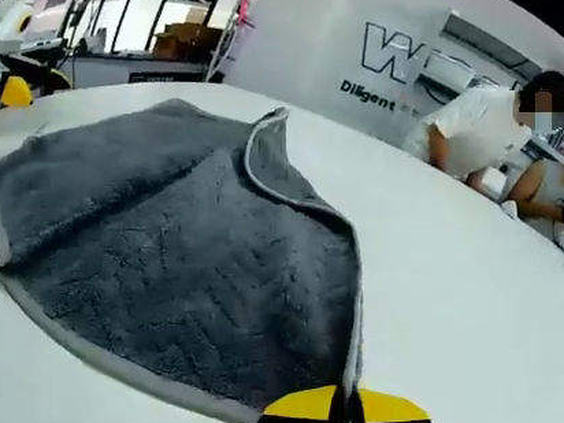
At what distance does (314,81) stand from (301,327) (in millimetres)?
2686

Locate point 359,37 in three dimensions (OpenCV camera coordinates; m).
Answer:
(0.605, -1.628, 2.245)

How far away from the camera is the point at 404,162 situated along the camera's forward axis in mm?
752

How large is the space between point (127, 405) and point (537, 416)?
24.1 cm

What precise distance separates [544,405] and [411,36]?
2.80 meters

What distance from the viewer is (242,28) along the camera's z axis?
7.445ft

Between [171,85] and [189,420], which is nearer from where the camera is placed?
[189,420]

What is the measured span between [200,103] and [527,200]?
1.27 m

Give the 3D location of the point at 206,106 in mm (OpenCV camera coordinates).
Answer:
(-173, -232, 592)

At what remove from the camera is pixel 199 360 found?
0.10 meters

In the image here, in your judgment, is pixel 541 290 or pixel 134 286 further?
pixel 541 290

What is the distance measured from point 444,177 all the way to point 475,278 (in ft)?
2.20

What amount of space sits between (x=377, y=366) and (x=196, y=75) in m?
2.86

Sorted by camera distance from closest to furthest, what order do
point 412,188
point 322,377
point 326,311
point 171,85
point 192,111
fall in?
point 322,377 → point 326,311 → point 192,111 → point 412,188 → point 171,85

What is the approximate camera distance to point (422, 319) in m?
0.17

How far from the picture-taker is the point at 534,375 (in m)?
0.14

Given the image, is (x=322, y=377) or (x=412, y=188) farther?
(x=412, y=188)

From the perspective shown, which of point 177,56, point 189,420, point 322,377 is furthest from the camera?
point 177,56

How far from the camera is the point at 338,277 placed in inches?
6.91

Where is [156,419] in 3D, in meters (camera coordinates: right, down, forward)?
(-0.052, 0.073, 0.080)

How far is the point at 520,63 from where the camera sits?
150.5 cm

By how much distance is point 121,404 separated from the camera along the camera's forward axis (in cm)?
8.0

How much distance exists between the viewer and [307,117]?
2.878 feet
